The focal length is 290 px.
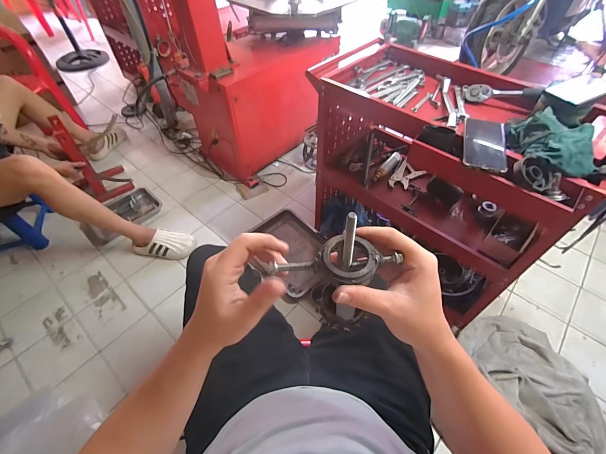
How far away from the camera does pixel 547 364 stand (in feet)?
3.02

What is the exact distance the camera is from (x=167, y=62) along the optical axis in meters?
1.64

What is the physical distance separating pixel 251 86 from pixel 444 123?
1.08m

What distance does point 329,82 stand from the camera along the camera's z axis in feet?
2.59

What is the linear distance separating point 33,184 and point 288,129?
1.11m

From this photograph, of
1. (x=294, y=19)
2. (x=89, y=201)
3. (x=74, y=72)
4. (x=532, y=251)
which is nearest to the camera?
(x=532, y=251)

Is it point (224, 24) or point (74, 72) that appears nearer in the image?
point (224, 24)

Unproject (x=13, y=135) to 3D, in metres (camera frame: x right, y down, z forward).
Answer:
(-1.112, -0.351, 1.127)

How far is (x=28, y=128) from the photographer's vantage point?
1.68 meters

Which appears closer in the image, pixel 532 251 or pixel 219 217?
pixel 532 251

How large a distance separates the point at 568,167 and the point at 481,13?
1028mm

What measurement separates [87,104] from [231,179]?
1.29 m

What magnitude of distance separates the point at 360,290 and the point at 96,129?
215.4 centimetres

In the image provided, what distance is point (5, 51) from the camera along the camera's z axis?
1.55 metres

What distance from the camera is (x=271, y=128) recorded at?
1599mm

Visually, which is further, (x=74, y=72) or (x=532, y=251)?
(x=74, y=72)

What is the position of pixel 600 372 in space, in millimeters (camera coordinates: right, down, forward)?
(944, 463, 932)

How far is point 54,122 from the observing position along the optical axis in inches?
48.75

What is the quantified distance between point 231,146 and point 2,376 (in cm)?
116.2

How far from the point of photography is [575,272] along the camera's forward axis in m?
1.16

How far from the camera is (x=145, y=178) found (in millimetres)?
1529

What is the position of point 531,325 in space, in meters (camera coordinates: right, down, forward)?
(0.817, 0.352, 1.052)

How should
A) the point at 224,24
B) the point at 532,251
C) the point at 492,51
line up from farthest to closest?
the point at 224,24 > the point at 492,51 > the point at 532,251
